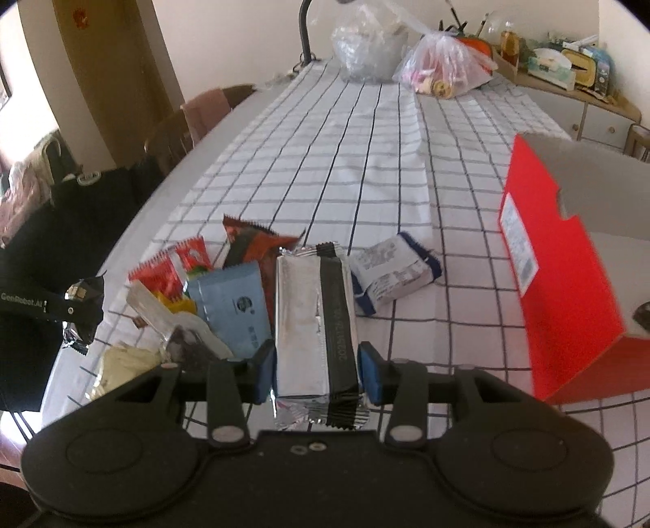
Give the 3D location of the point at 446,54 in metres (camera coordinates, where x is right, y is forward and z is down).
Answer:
(0.277, 0.486, -0.487)

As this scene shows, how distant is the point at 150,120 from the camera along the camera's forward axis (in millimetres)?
2109

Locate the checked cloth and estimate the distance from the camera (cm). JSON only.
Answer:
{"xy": [366, 171], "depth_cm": 38.4}

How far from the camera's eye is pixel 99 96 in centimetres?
146.4

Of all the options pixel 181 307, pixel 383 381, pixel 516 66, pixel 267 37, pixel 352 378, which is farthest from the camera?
pixel 267 37

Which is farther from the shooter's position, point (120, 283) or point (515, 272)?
point (120, 283)

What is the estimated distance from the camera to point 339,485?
0.04 m

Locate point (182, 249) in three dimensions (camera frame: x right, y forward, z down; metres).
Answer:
(-0.147, 0.300, -0.029)

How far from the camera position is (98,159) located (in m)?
1.59

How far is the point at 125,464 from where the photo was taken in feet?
0.13

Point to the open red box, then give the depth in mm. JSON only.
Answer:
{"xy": [565, 284], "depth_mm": 147}

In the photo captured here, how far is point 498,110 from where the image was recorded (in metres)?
0.50

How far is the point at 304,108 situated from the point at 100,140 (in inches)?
75.52

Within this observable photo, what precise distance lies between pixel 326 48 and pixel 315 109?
22.18 inches

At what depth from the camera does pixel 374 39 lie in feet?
1.91

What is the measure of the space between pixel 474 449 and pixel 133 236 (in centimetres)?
46.7

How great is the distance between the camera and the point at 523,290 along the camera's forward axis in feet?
0.72

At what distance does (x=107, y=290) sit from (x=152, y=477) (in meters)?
0.37

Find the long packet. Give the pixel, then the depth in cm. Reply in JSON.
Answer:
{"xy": [317, 321], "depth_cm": 14.0}

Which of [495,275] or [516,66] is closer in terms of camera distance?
[495,275]
